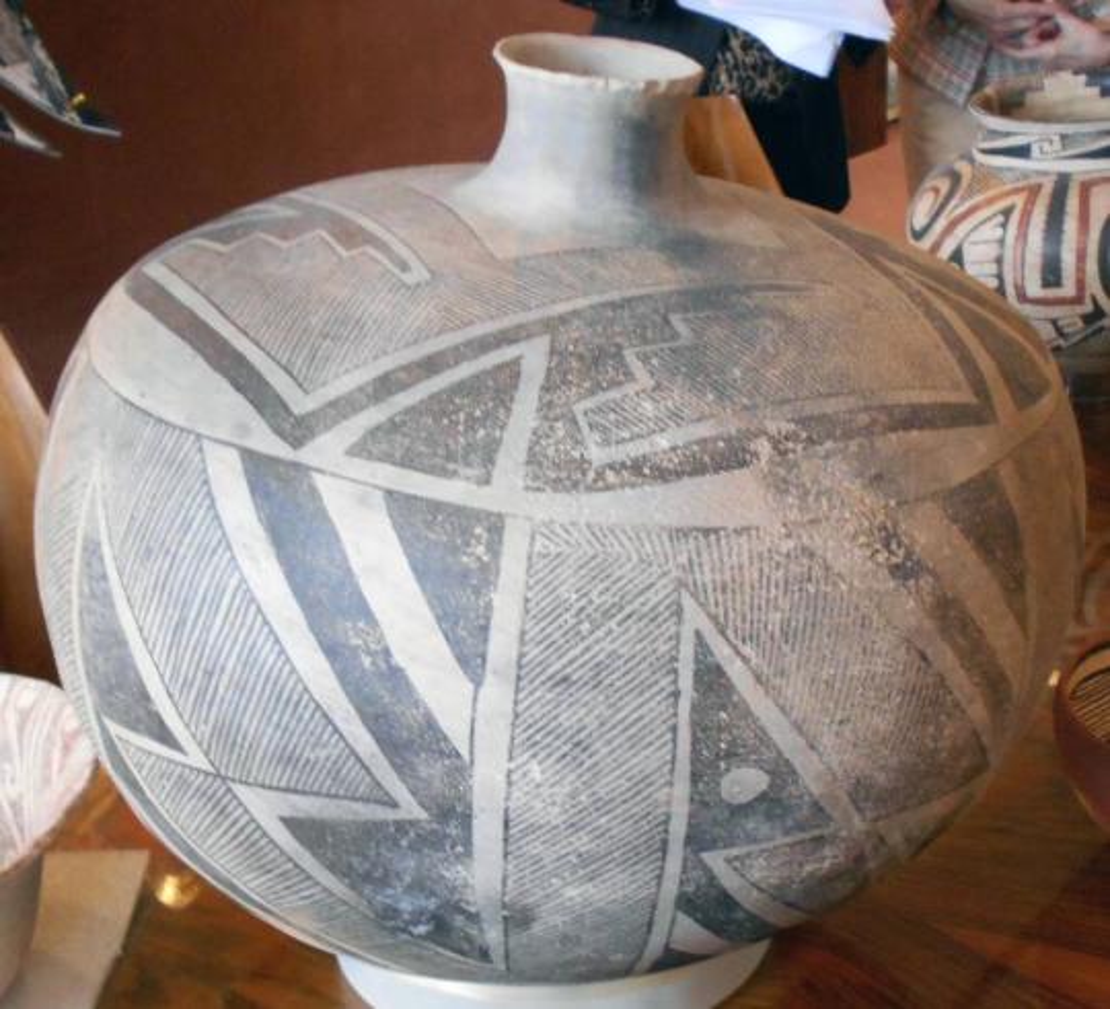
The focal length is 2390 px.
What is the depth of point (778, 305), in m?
0.90
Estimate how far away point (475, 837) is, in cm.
85.8
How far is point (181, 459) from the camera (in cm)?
86.3
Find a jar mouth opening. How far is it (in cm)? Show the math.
Location: (599, 62)
Endpoints: (494, 50), (699, 75)
Span in pixels = √((699 − 494)² + (75 − 50)²) = 207 px
Real span ≈ 8.3 cm
Depth = focal length × real span / span in pixels = 2390 × 8.3 / 207 = 95.8 cm
